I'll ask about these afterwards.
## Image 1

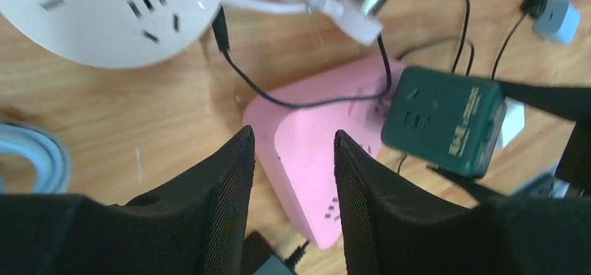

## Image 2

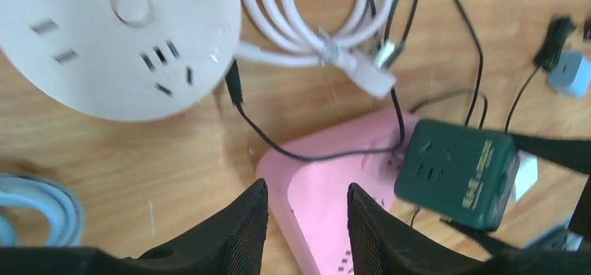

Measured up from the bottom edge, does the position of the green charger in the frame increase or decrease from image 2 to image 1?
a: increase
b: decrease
a
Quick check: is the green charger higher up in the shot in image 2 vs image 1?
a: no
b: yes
a
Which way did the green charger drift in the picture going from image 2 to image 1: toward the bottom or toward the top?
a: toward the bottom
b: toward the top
b
